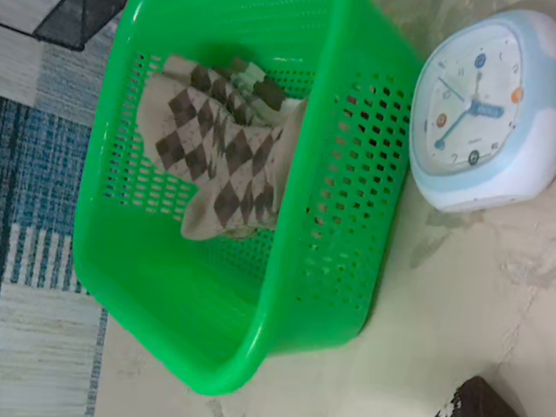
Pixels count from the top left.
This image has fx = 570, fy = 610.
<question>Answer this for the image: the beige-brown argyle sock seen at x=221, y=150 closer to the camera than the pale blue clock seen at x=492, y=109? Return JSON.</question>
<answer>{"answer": false}</answer>
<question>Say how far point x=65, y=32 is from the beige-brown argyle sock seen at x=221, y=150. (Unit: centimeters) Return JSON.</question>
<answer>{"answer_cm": 34.2}</answer>
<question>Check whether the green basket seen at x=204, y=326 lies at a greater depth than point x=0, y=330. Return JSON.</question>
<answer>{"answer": false}</answer>
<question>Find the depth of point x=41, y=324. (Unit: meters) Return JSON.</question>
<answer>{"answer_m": 0.874}</answer>
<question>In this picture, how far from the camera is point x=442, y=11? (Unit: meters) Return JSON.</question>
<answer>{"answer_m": 0.400}</answer>
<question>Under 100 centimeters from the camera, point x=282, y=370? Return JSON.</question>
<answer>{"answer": true}</answer>
